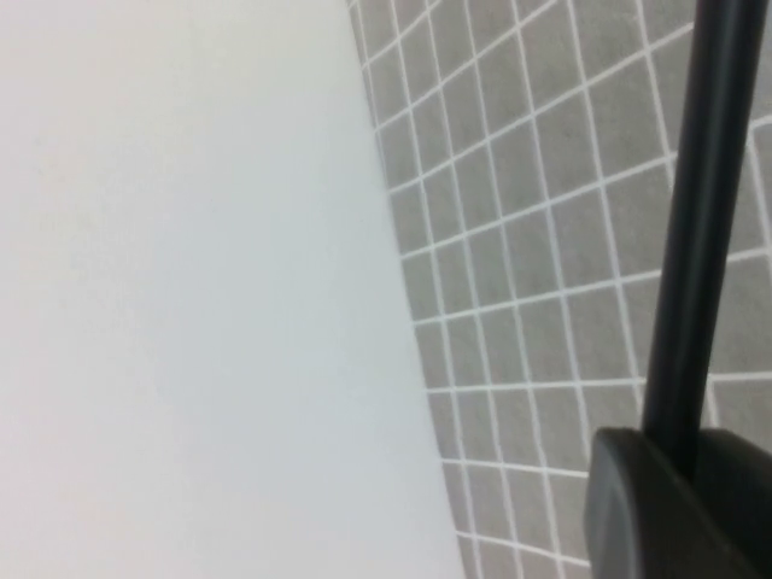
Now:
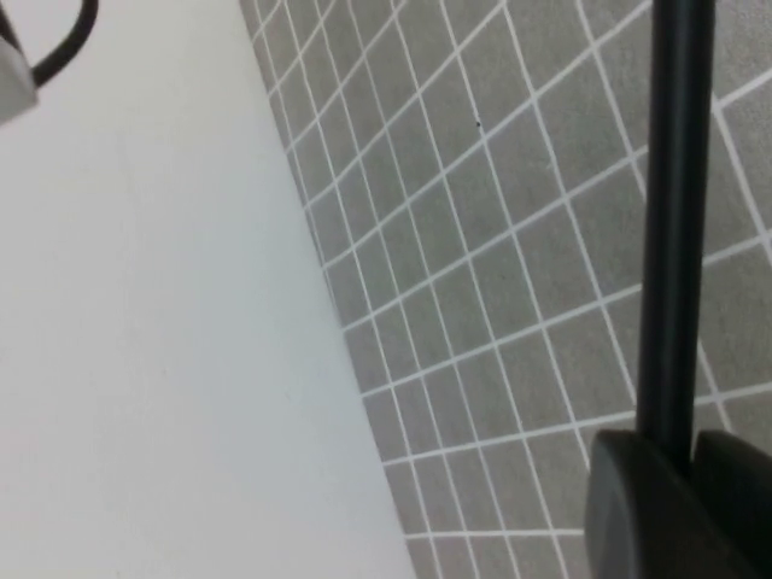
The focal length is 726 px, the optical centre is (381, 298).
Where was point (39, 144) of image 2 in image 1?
out of view
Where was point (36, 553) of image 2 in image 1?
[93, 330]
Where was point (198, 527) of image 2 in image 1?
[243, 332]
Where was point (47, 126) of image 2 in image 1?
out of view
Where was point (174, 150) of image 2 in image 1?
out of view
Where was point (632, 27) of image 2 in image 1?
out of view
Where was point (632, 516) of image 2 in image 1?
on the gripper
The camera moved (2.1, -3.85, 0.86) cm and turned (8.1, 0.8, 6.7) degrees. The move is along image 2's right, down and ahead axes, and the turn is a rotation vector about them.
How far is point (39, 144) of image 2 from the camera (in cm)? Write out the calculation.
In image 1: out of view, so can't triangulate
Depth ≈ 44.2 cm
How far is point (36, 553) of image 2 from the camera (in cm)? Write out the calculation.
In image 1: (93, 330)
Lens distortion: small
Without the rotation = (93, 330) rotated by (-8.1, -0.8, -6.7) degrees = (87, 470)
Disparity in y = 470 − 553 = -83 px
Pixels from centre = 470 − 298 = 172 px
Depth = (focal length × move down − pixels from centre × move ahead) / disparity = (726 × (-3.85) − 172 × 0.86) / (-83) = (-2795.1 − 147.92) / (-83) = -2943.02 / (-83) = 35.5 cm
